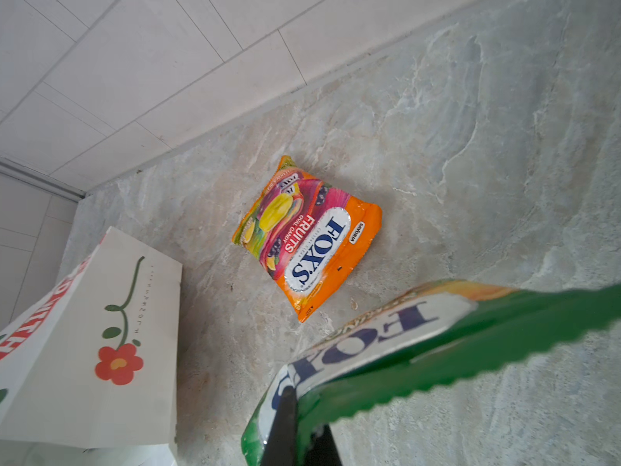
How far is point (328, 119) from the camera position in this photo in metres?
0.373

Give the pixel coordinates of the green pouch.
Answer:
(483, 343)

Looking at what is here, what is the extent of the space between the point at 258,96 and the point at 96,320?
36.9cm

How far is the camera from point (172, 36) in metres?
0.354

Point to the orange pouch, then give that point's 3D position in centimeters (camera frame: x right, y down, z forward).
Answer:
(309, 237), at (-0.3, 0.7, 28.9)

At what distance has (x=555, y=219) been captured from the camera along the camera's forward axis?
22.3 centimetres

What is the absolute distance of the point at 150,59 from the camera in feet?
1.251

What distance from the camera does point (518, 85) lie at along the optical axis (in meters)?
0.272

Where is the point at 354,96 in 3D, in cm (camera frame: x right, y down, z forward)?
(5.7, -16.8, 36.3)

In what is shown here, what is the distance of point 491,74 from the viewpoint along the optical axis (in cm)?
28.8

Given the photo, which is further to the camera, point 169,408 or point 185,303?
point 185,303

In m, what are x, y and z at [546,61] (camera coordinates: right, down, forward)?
(0.222, -0.150, 0.268)

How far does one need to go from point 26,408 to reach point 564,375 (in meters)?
0.381

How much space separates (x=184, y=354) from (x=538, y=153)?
0.461 meters

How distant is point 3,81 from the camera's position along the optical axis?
41.3 cm

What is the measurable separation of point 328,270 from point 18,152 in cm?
78.0

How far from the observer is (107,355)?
0.748 ft

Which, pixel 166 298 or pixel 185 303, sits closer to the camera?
pixel 166 298

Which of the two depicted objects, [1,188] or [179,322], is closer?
[179,322]
